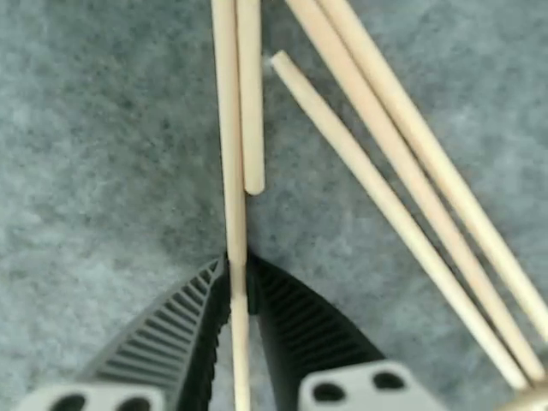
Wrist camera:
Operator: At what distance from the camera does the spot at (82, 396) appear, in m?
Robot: That's 0.071 metres.
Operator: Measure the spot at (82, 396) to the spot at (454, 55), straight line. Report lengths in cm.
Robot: About 11.2 centimetres, straight-line.
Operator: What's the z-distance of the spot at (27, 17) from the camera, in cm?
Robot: Somewhere near 9.7 centimetres.
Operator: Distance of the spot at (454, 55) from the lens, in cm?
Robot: The camera is 9.8 centimetres from the spot at (454, 55).
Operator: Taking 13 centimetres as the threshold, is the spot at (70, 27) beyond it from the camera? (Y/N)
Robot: N
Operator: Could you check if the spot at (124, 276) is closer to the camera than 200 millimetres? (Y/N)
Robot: Y
